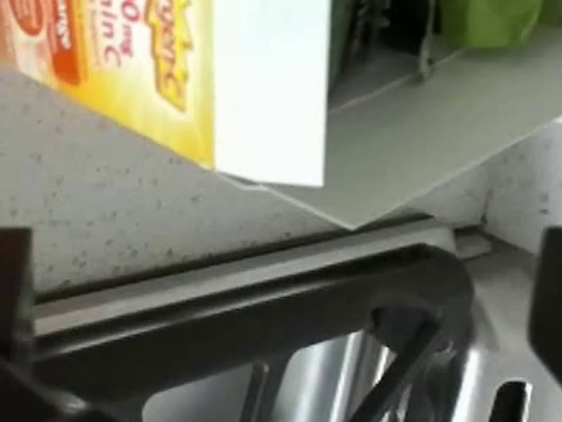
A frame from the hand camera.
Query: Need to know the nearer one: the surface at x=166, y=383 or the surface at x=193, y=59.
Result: The surface at x=193, y=59 is closer.
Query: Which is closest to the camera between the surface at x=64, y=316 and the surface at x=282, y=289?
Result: The nearer one is the surface at x=64, y=316.
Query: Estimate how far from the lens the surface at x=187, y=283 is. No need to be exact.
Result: Around 36 cm.
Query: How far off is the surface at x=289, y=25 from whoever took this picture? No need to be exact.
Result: Maybe 20 cm.
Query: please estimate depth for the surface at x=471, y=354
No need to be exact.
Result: 43 cm.
